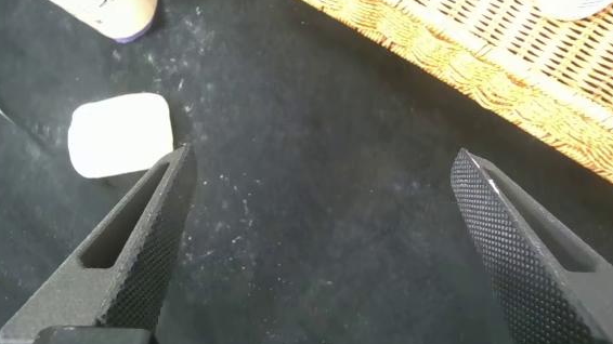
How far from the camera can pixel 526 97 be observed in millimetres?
217

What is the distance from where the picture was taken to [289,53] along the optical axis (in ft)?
0.944

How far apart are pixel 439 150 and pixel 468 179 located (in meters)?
0.156

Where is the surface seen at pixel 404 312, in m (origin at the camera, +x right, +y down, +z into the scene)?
(0.072, 0.103, 0.258)

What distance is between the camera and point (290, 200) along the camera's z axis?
0.277 m

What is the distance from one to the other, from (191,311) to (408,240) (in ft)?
0.593

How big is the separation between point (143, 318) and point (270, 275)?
0.194 metres

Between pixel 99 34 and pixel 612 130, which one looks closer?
pixel 612 130

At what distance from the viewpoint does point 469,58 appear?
8.53 inches

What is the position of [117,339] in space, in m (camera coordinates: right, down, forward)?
(-0.036, 0.032, 0.065)

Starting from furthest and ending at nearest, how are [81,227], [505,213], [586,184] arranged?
[81,227] > [586,184] > [505,213]

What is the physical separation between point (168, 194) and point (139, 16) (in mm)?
248

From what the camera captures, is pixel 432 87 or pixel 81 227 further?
pixel 81 227

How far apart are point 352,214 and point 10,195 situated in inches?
12.16

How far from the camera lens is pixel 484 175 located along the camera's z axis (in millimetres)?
106

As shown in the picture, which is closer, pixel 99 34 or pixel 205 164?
pixel 205 164

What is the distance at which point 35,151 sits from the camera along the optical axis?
1.021ft

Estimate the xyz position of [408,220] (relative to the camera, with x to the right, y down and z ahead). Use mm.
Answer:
(76, 36, 263)

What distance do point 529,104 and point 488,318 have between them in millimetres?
150

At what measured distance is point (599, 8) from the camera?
240mm

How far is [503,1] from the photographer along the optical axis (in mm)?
263

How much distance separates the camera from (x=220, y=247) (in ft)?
0.925

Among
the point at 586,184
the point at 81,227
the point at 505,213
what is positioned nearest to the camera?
the point at 505,213
